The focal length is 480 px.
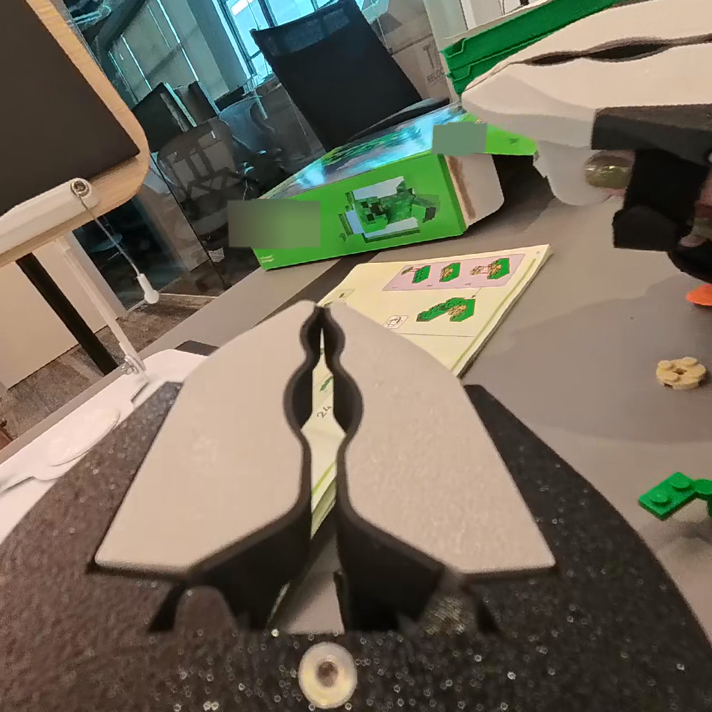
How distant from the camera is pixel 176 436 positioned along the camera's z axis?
0.08 m

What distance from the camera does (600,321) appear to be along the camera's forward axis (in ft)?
0.84

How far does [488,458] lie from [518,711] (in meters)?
0.04

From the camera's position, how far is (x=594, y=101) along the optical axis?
16.1cm

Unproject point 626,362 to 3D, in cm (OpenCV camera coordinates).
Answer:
(12.0, 0.2, 22.6)

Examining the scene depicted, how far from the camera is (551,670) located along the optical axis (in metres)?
0.05

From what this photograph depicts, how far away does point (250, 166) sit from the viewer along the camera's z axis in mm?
3528

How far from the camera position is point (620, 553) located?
70 millimetres

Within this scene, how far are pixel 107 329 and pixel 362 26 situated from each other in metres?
2.90

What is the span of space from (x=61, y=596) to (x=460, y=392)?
0.07 metres

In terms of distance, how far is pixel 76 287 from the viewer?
3330mm

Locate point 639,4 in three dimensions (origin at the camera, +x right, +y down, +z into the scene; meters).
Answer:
(0.101, -0.127, 0.177)

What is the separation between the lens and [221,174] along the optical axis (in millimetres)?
3413

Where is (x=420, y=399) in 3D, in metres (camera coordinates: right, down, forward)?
(0.012, 0.008, 0.094)

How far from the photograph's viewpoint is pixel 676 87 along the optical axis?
0.503 ft
